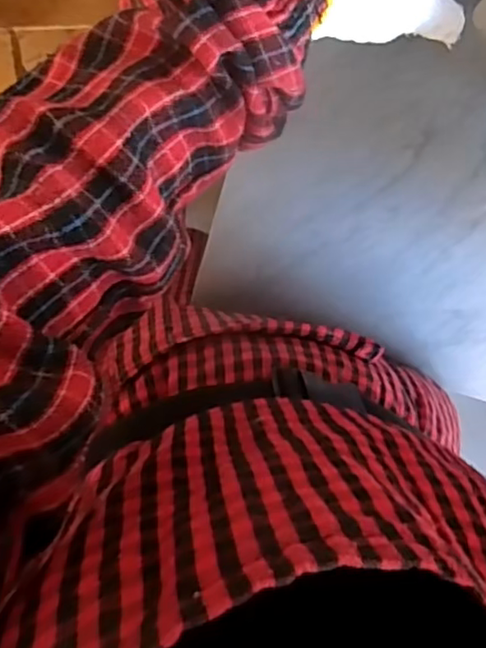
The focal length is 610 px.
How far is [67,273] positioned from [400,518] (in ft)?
0.421

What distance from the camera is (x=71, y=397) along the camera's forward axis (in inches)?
7.83

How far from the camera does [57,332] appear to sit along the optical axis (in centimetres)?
22.2

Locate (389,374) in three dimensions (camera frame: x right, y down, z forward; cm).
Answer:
(10.1, 3.2, 41.9)

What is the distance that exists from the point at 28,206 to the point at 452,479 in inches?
7.16

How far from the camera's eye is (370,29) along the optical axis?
0.889ft

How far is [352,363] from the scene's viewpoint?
398 mm

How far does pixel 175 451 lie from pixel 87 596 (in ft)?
0.240

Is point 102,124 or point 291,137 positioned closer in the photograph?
point 102,124

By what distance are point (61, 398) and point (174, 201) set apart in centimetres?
8.7

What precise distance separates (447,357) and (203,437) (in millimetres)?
289

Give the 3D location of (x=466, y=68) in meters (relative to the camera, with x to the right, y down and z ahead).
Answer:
(0.136, -0.156, 0.335)

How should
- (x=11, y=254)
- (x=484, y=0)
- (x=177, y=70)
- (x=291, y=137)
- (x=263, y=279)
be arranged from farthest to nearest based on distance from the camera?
1. (x=263, y=279)
2. (x=291, y=137)
3. (x=484, y=0)
4. (x=177, y=70)
5. (x=11, y=254)

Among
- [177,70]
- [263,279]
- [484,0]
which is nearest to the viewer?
[177,70]

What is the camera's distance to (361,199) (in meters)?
0.411

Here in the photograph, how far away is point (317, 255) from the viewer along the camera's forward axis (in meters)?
0.450

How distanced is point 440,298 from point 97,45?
323mm

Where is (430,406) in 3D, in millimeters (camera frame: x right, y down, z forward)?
(134, 55, 435)

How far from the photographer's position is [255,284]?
1.543 ft

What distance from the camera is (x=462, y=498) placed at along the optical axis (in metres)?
0.233

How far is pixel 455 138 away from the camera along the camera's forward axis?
1.199 feet

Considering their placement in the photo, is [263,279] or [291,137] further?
[263,279]

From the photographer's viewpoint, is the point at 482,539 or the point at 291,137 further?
the point at 291,137
